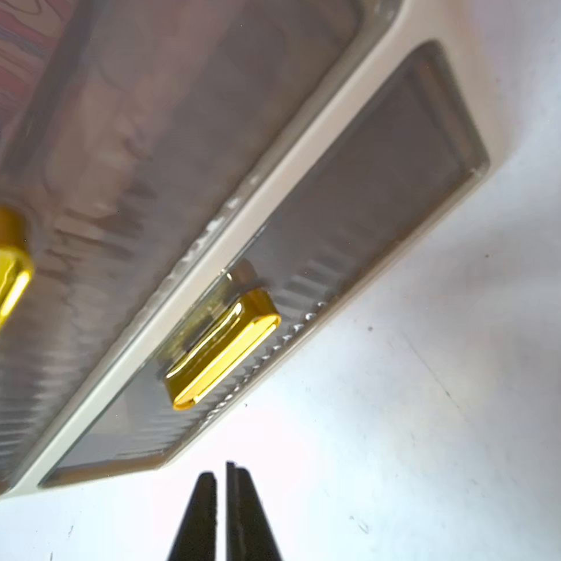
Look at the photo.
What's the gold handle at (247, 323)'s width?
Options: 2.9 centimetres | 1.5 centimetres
1.5 centimetres
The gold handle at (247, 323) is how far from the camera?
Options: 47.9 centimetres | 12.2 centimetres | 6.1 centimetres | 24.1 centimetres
12.2 centimetres
